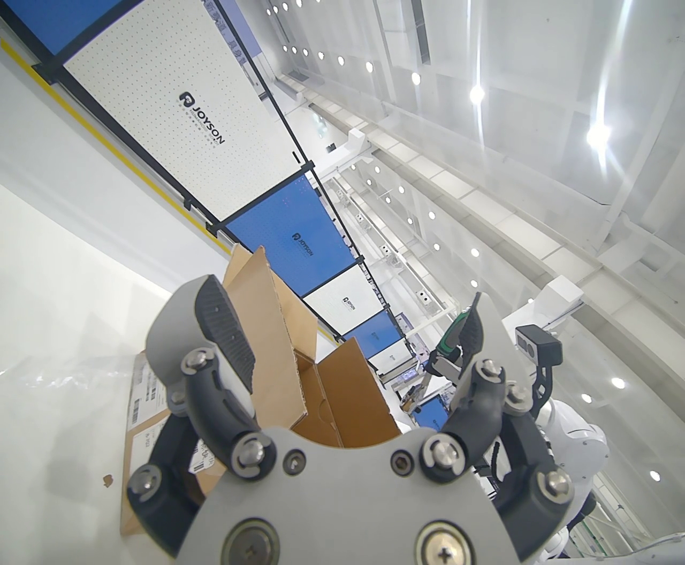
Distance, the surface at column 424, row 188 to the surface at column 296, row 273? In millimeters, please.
4759 mm
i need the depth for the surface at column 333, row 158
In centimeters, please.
698.2 cm
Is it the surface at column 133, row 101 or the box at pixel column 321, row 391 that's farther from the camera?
The surface at column 133, row 101
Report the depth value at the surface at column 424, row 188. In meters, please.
6.524 m
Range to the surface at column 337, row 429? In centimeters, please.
49.9 cm
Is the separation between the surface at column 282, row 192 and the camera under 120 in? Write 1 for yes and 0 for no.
1
